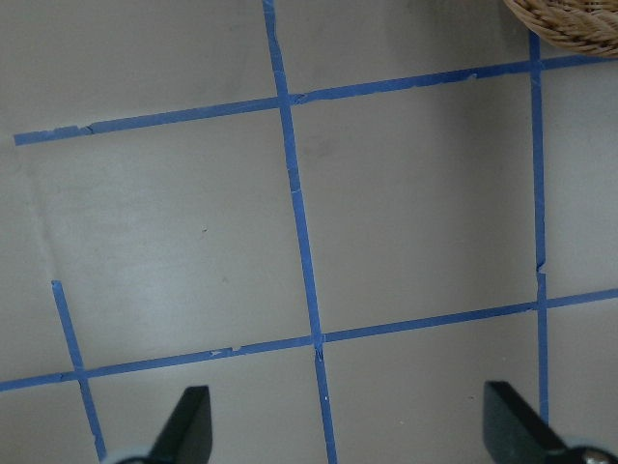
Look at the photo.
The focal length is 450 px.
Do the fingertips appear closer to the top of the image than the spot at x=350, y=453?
yes

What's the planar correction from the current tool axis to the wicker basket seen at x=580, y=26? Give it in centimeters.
right: 20.3 cm, then up: 19.9 cm

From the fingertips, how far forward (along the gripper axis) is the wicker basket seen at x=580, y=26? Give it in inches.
about 8.7 in

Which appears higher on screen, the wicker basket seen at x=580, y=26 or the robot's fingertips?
the wicker basket seen at x=580, y=26

